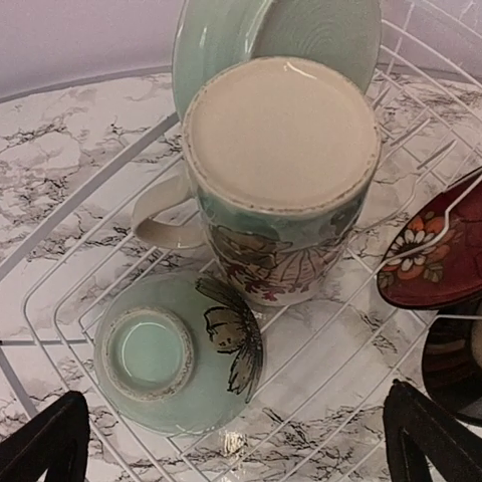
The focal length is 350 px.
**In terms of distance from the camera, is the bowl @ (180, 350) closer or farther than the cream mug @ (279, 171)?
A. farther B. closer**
A. farther

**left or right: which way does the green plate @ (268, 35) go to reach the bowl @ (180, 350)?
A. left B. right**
A. left

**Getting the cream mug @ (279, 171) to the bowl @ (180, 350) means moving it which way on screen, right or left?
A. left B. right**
A. left

